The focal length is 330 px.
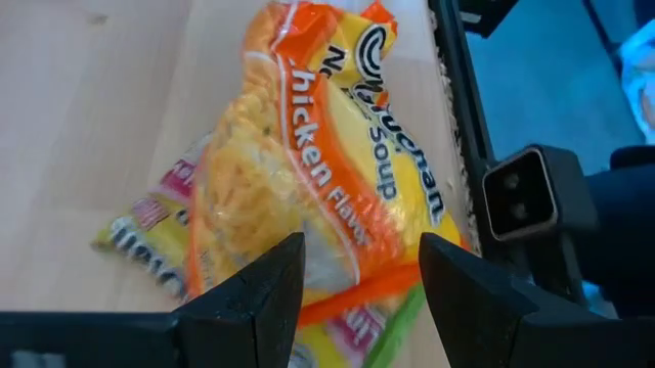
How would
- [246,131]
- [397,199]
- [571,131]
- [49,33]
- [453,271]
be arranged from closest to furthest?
[453,271], [246,131], [397,199], [49,33], [571,131]

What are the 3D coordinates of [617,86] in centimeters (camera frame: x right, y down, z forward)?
(150.4, -53.0, 171.7)

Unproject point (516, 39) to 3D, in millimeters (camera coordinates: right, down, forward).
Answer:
(955, -761, 1686)

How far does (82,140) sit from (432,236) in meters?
0.183

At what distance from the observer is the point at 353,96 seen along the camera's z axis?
0.126 meters

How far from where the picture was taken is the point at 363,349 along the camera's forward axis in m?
0.131

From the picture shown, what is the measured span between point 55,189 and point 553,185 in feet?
0.808

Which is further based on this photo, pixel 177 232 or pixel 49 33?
pixel 49 33

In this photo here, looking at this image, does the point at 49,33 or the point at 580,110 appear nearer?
the point at 49,33

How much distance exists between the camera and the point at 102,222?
161mm

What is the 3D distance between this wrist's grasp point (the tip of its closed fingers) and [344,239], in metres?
0.007

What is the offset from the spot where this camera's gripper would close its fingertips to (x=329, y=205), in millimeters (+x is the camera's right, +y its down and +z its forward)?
(-11, -13, 1)

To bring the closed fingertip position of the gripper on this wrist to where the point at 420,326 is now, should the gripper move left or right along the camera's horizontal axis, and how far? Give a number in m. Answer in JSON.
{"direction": "right", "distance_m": 0.037}

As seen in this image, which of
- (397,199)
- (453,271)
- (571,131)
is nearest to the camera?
(453,271)

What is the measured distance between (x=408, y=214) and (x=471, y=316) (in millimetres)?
55

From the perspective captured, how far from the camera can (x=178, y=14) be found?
22.3 cm

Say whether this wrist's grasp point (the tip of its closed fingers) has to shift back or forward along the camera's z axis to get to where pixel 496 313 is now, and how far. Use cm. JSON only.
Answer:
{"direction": "back", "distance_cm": 4.5}

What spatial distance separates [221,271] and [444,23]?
0.276 metres

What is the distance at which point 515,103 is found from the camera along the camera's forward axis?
148.5 centimetres

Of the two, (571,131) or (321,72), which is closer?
(321,72)

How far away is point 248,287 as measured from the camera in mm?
68

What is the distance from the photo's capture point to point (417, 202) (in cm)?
12.8

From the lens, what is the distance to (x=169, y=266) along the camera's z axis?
0.414ft

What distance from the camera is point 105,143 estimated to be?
177mm

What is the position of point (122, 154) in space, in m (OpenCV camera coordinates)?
(-0.112, -0.017, 0.176)

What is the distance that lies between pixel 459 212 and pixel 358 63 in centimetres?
12.8

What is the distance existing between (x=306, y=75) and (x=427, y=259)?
0.229 feet
